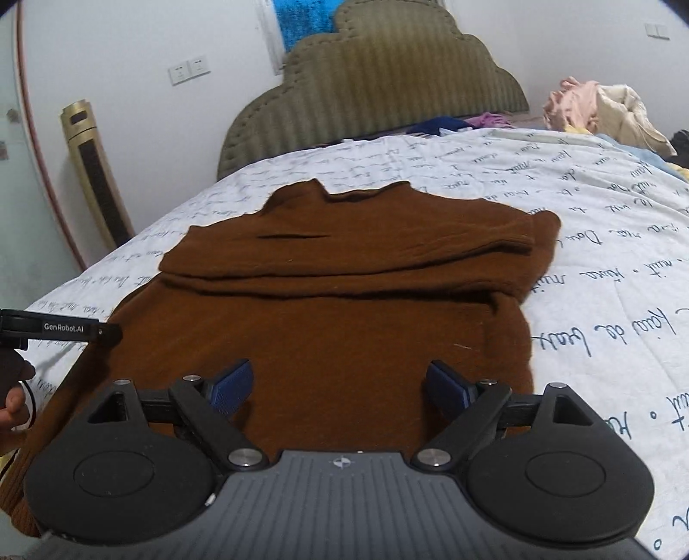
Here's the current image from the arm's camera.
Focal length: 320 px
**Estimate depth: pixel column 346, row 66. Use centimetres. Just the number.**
123.4

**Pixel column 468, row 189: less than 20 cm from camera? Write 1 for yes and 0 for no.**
0

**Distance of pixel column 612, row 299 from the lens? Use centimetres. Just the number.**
17.5

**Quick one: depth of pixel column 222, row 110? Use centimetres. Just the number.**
115.3

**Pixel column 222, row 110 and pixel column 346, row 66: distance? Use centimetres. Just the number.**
60.1

